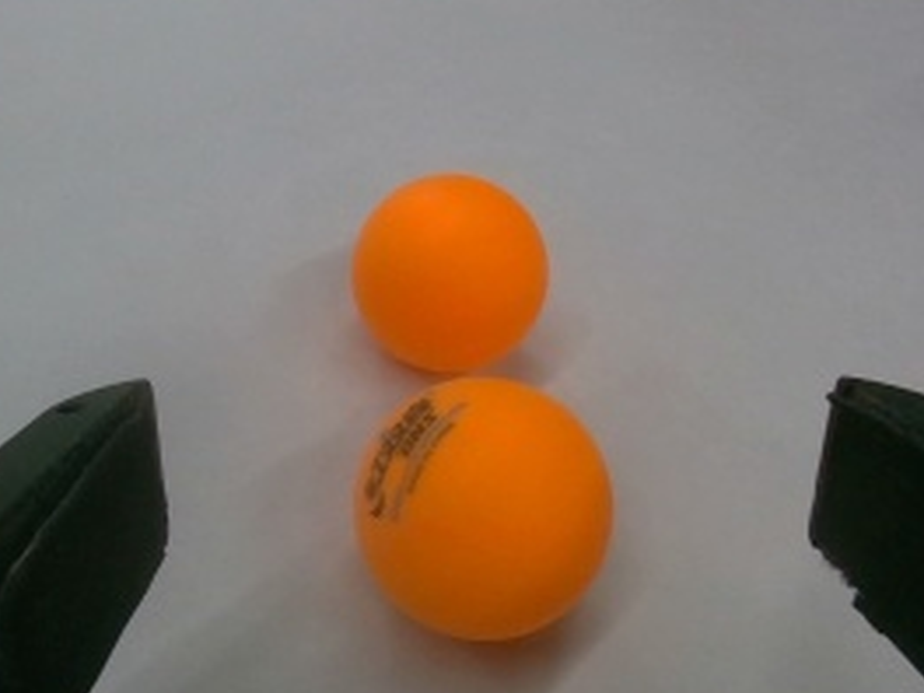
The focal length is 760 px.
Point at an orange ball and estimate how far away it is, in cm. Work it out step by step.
Position in the image: (484, 481)
Endpoints: (483, 379), (483, 638)
Span in the image = 638 − 379 = 259 px
True span ≈ 3.7 cm
Depth = focal length × true span / span in the image = 760 × 3.7 / 259 = 10.9 cm
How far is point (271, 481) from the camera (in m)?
0.14
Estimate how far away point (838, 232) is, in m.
0.22
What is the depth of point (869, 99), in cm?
27.5
